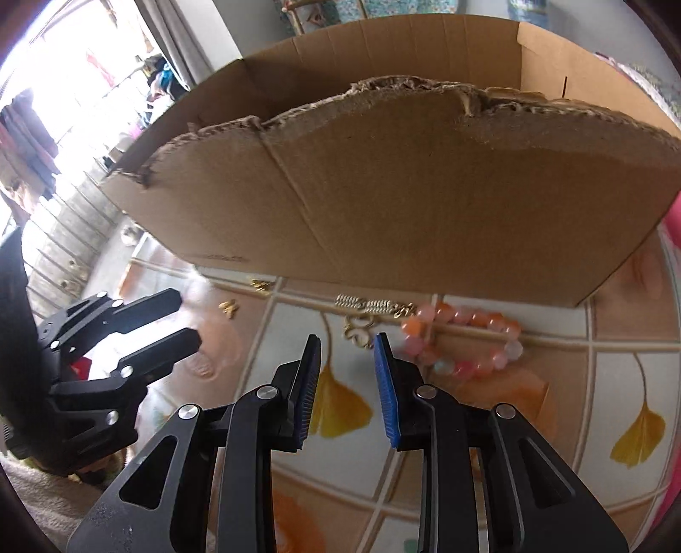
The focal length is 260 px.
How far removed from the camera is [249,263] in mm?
159

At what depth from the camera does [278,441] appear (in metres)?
0.063

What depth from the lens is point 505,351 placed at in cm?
10.6

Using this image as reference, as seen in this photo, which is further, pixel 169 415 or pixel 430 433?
pixel 169 415

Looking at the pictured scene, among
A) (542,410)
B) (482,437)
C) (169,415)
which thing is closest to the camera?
(482,437)

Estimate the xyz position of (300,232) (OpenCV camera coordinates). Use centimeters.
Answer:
(-1.9, -2.1, 11.1)

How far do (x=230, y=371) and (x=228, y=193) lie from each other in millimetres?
106

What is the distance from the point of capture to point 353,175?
0.075 m

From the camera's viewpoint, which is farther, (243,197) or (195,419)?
(243,197)

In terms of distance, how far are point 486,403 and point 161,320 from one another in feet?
0.787

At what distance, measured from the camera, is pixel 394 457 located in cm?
10.0

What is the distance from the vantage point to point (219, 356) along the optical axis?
15.0 cm

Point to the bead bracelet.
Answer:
(462, 343)

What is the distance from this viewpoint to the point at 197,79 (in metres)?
1.014

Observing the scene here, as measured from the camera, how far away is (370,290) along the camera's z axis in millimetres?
145

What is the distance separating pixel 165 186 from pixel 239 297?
92mm

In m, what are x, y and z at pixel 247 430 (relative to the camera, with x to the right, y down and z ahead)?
(-0.027, 0.041, 0.059)

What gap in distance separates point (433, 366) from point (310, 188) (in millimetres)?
94
